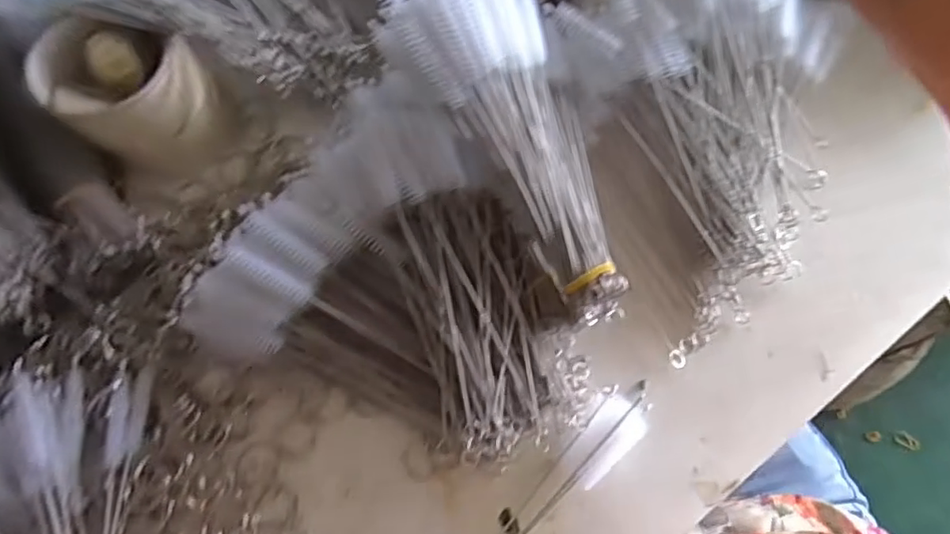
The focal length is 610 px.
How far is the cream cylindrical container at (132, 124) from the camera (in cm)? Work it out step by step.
Opposite edges: (39, 36), (234, 139)
Physical size ≈ 13.8 cm
Size in the image = √((234 − 39)² + (139 − 36)²) = 221 px
Depth = focal length × physical size ÷ size in the image = 610 × 13.8 ÷ 221 = 38.1 cm
